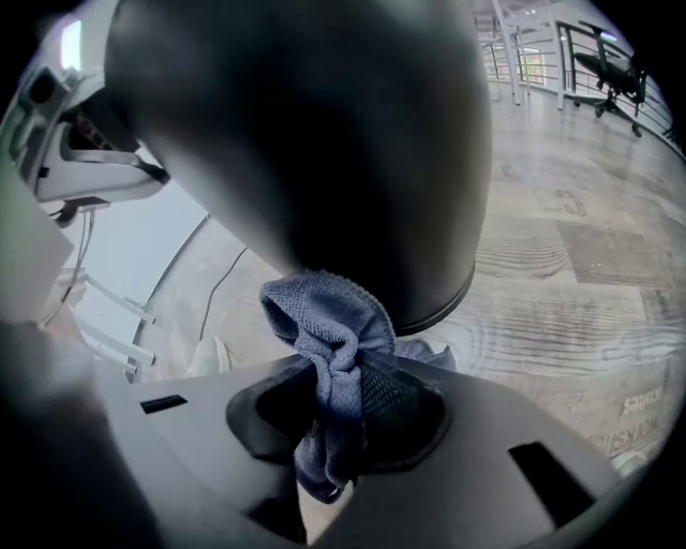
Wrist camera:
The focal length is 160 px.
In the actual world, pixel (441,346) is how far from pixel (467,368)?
0.031 metres
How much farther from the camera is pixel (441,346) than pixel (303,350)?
0.040 metres
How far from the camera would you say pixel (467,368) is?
0.108 metres
